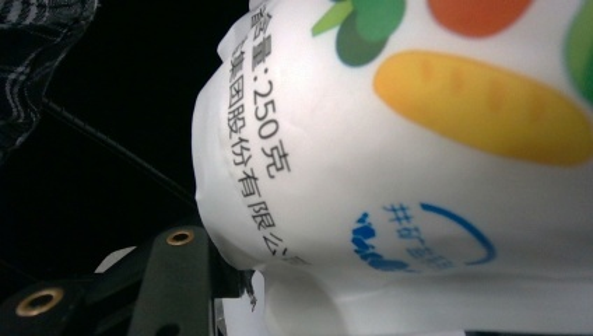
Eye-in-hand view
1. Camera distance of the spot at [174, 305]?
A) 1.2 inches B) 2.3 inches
B) 2.3 inches
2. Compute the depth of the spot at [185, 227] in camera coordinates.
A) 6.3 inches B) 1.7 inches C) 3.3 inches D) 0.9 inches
C) 3.3 inches
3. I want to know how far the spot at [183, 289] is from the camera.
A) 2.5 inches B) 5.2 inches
A) 2.5 inches
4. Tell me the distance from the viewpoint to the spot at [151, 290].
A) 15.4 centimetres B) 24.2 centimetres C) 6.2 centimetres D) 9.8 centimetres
C) 6.2 centimetres
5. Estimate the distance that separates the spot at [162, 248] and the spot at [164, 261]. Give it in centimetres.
0.5 centimetres
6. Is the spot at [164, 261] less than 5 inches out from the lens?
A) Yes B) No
A) Yes
